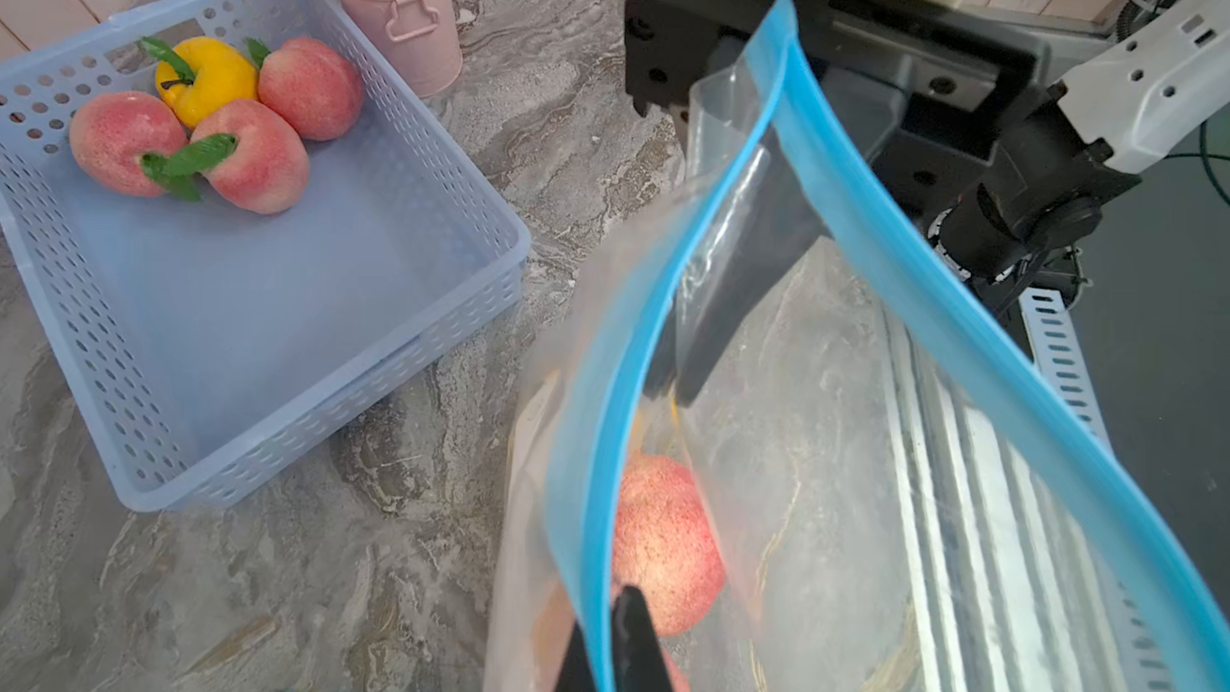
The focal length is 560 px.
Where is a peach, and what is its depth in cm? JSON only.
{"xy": [126, 126], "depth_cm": 38.9}
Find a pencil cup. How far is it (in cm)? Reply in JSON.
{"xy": [400, 7], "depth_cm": 43.1}
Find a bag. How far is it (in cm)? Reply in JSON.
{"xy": [887, 503], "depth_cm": 38.4}
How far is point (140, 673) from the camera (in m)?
0.320
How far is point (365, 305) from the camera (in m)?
0.418
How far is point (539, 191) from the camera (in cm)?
47.9
